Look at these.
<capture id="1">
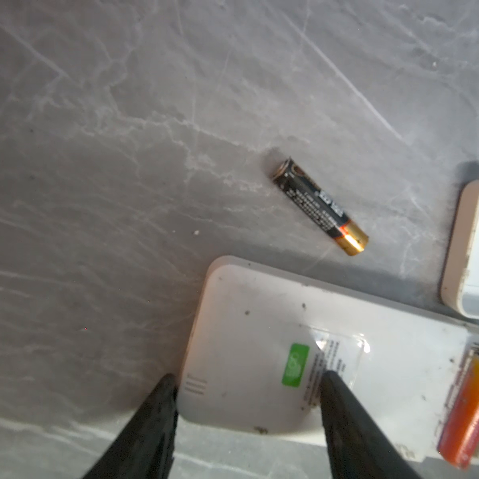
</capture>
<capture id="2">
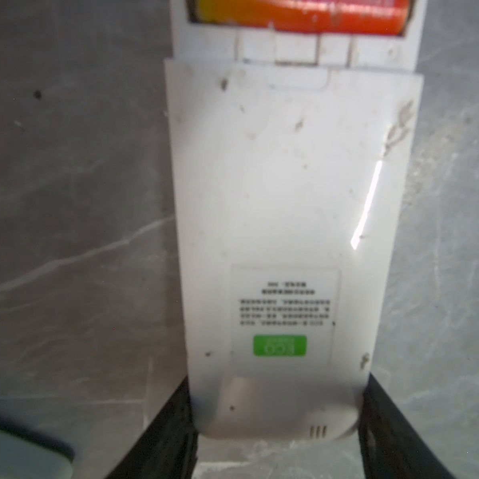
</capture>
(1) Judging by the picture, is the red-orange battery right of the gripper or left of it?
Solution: right
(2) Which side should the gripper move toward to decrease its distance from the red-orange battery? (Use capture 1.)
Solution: right
